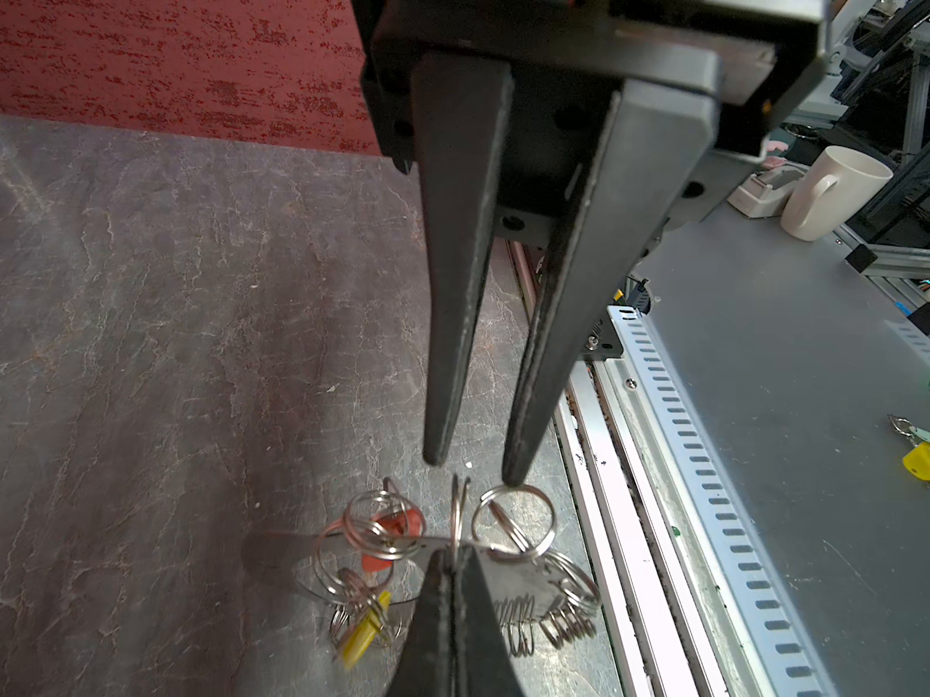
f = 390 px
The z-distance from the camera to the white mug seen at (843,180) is 20.2 in.
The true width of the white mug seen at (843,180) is 3.3 in.
